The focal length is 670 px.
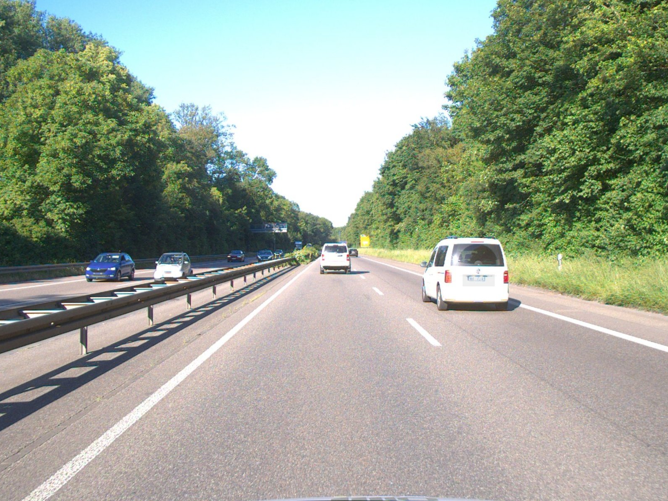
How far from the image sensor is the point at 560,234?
3382 cm

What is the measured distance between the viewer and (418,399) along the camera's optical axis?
6.95m

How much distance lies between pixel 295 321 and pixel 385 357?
486 centimetres

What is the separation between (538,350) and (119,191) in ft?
178

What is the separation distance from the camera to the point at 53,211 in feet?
161

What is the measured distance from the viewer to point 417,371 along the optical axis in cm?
852

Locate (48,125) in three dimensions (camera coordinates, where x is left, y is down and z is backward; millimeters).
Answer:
(20728, -8675, -49401)

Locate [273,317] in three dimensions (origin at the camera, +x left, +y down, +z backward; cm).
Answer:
(135, 142, -1517)

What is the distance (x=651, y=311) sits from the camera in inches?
675

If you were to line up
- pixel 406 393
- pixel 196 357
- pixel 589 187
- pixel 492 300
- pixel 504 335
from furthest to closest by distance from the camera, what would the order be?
pixel 589 187 → pixel 492 300 → pixel 504 335 → pixel 196 357 → pixel 406 393

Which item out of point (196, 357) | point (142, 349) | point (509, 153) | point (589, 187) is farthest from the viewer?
point (509, 153)

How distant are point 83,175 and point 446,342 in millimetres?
41851

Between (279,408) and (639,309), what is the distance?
14339mm

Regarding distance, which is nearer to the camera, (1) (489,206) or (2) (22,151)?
(1) (489,206)

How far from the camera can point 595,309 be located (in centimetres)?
1733

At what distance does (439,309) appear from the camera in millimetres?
17446

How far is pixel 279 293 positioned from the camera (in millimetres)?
23073

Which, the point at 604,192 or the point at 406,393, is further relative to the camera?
the point at 604,192

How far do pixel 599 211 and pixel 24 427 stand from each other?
2810 cm

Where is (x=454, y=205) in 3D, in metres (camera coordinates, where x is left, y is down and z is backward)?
(-11.61, -4.16, -64.84)

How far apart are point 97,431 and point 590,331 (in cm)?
1003

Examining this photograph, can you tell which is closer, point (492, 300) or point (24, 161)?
point (492, 300)

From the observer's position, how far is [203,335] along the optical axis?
12022 mm
